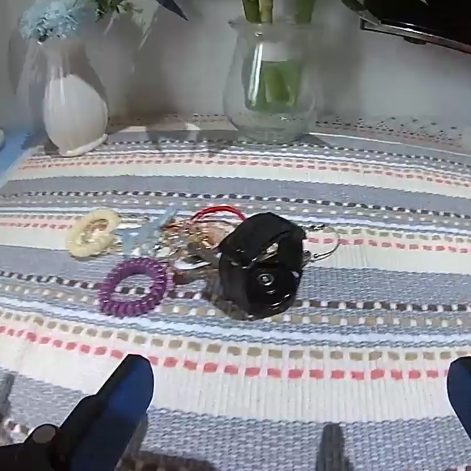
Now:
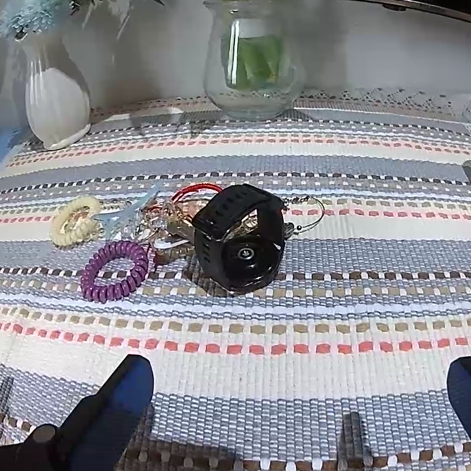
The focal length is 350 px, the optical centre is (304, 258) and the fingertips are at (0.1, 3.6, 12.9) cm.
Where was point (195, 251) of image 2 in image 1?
[217, 274]
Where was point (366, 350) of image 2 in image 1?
[377, 378]
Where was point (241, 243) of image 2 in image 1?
[260, 268]
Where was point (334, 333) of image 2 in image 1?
[348, 360]
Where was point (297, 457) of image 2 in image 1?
out of view
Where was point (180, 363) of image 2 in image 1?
[198, 382]
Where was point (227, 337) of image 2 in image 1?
[246, 359]
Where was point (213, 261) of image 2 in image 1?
[236, 286]
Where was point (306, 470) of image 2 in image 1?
out of view
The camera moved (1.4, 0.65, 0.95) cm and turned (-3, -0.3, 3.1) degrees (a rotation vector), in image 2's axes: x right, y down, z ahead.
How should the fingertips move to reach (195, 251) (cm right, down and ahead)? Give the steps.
Match in image 1: (217, 274)
Lens distortion: too large to triangulate
Depth by eye ≈ 20.3 cm
Right of the camera ≈ -6.6 cm
Down from the camera ≈ -0.5 cm
Offset = (right, down, depth) - fingertips = (-6.6, -0.5, 20.3) - (0.1, 3.6, 12.9) = (-6.7, -4.1, 7.4) cm
Would closing now pinch that exact spot? no
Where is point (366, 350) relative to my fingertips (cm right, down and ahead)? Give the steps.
Match in image 1: (377, 378)
Lens distortion: too large to triangulate
Depth by eye ≈ 20.0 cm
Right of the camera ≈ 3.7 cm
Down from the camera ≈ 5.5 cm
Offset = (right, down, depth) - fingertips = (3.7, 5.5, 20.0) - (0.1, 3.6, 12.9) = (3.6, 1.9, 7.1) cm
Would closing now pinch that exact spot? no
